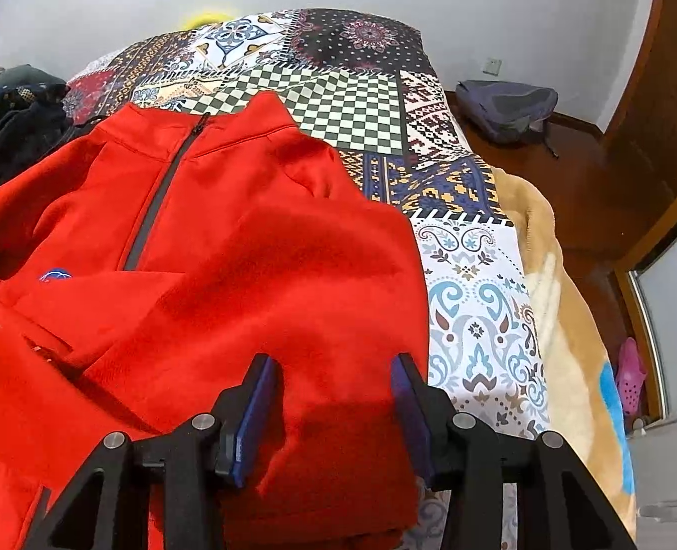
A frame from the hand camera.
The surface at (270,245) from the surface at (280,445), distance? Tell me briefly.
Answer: It comes to 88 mm.
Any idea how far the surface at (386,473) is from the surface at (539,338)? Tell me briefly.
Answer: Around 122 mm.
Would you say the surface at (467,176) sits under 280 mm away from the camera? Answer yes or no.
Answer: yes
